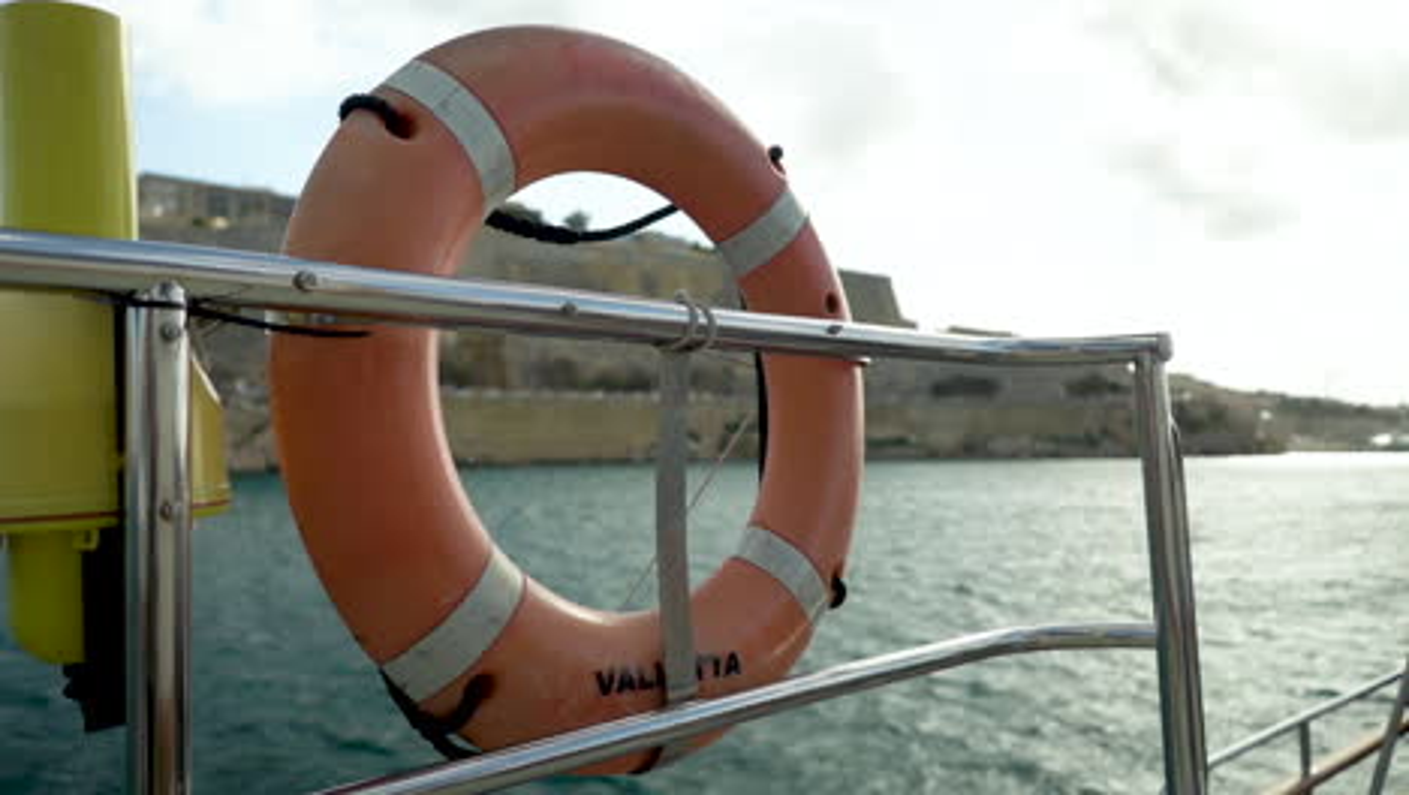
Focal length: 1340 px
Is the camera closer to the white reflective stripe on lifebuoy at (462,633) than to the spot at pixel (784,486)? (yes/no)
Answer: yes
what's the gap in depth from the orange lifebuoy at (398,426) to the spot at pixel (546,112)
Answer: 0.21 metres farther.
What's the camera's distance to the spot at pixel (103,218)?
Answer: The depth is 1.08 metres.
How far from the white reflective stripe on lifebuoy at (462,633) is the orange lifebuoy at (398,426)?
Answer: They're about 0.20 metres apart.
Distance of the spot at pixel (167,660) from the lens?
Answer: Roughly 0.72 metres.
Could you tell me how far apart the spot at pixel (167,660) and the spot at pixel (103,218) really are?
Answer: Roughly 0.49 metres.
